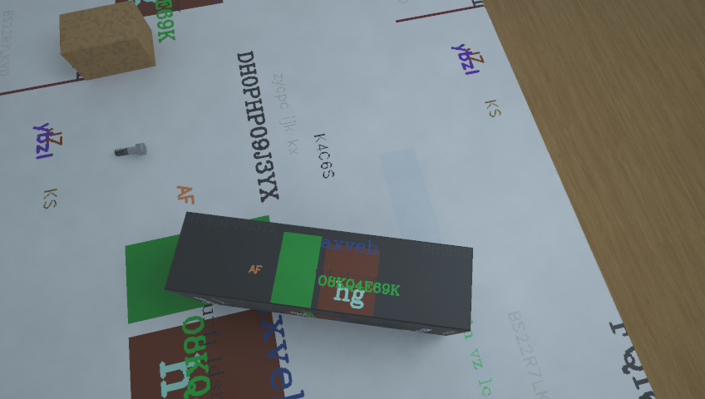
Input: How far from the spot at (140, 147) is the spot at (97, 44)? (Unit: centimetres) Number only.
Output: 9.0
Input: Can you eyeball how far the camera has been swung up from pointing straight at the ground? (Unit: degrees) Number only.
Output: 20
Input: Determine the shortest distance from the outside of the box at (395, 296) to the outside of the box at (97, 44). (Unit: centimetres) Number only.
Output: 17.4
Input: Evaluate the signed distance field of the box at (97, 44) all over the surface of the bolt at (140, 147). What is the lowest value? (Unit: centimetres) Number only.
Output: 7.7
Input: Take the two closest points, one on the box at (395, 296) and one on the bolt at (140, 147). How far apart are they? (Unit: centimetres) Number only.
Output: 9.5
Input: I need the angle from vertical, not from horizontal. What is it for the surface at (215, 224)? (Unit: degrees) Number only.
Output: 90
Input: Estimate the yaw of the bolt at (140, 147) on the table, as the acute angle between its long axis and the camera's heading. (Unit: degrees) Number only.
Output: 81
